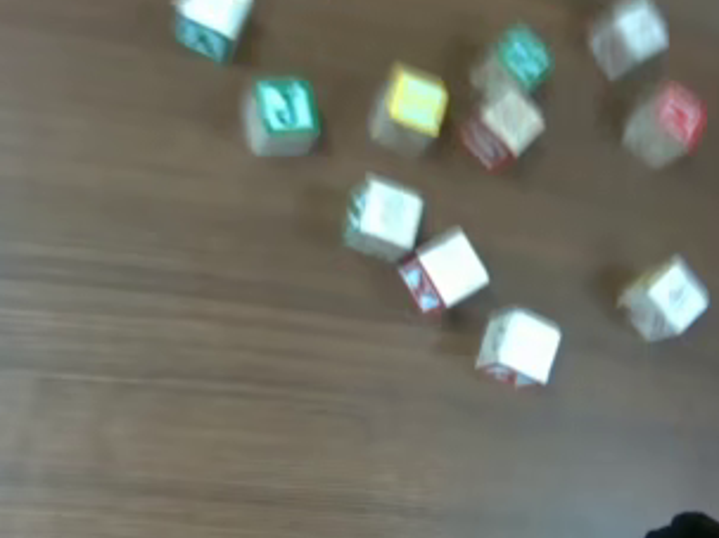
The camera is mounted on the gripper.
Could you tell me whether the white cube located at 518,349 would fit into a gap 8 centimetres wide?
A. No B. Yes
B. Yes

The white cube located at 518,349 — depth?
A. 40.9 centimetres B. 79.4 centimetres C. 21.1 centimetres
A. 40.9 centimetres

